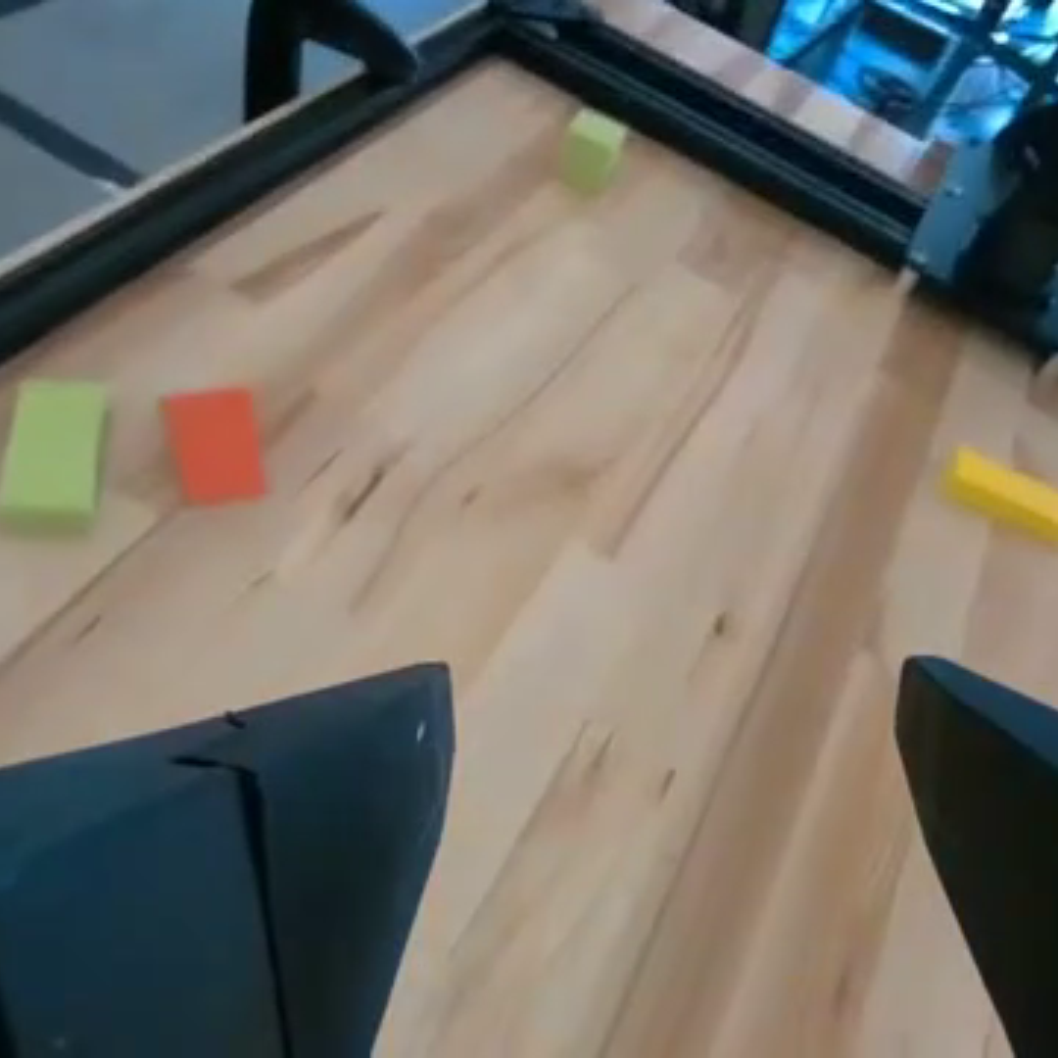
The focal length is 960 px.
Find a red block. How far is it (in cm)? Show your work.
Position in the image: (207, 415)
Endpoints: (173, 454), (257, 438)
Size in the image = √((257 - 173)² + (454 - 438)²) = 86 px
Physical size ≈ 3.2 cm
Distance = focal length × physical size / size in the image = 960 × 3.2 / 86 = 35.7 cm
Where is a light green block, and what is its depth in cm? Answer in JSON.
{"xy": [42, 501], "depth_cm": 33.2}
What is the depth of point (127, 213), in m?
0.425
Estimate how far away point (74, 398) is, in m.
0.359
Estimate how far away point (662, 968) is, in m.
0.312
